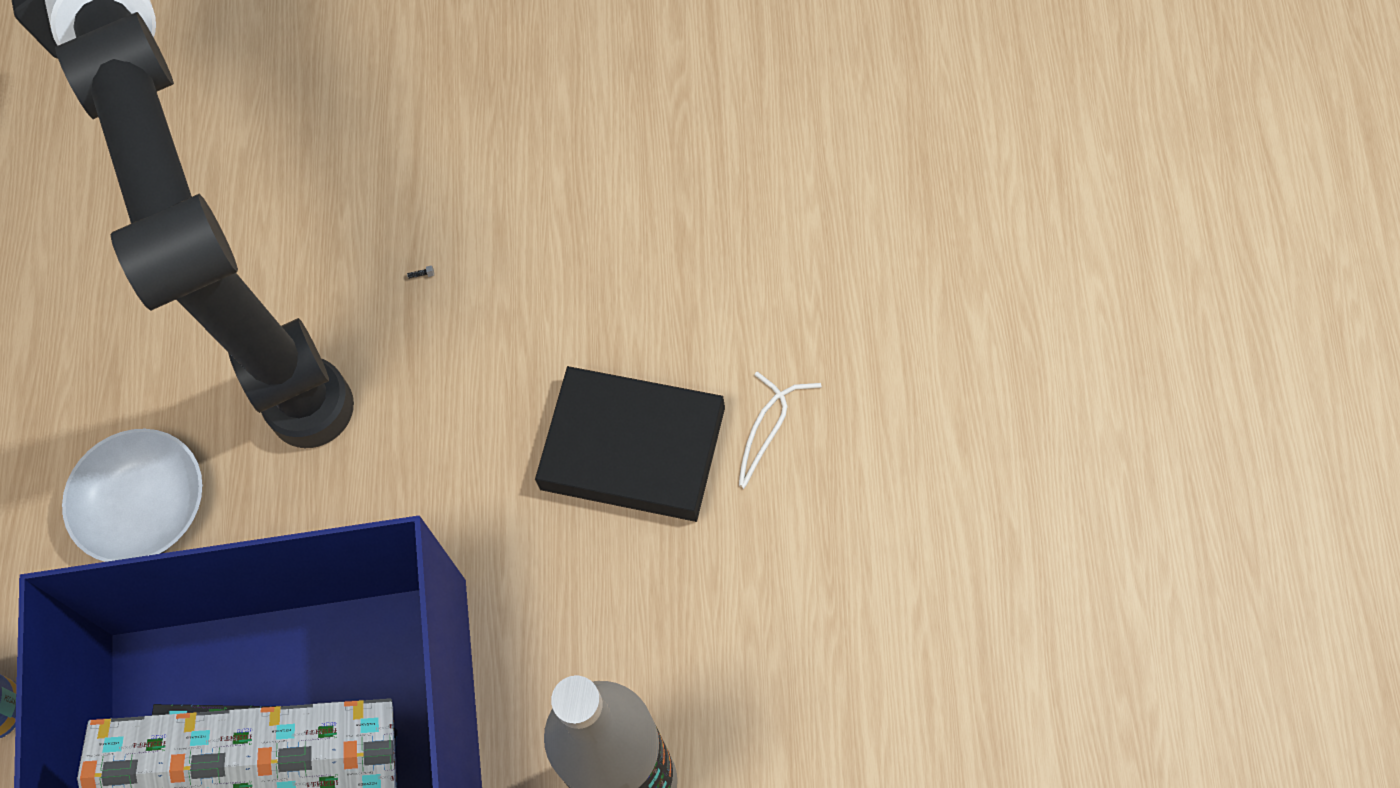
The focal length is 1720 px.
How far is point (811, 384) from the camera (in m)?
1.46
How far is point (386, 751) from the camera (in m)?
1.19
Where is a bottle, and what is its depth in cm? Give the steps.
Position in the image: (605, 738)
Opposite edges: (544, 731), (658, 731)
Size in the image = 658 − 544 = 114 px
Real size ≈ 7.7 cm
Distance from the camera = focal length × real size ÷ size in the image = 1720 × 7.7 ÷ 114 = 116.2 cm
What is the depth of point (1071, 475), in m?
1.42
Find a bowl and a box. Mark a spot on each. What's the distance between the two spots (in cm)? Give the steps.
Bowl: at (132, 495), depth ≈ 146.8 cm
Box: at (631, 443), depth ≈ 142.5 cm
Gap in the image plane ≈ 43.0 cm
Depth gap = 146.8 − 142.5 = 4.3 cm
Total distance = √(gap in the image plane² + depth gap²) = √(43.0² + 4.3²) = 43.2 cm
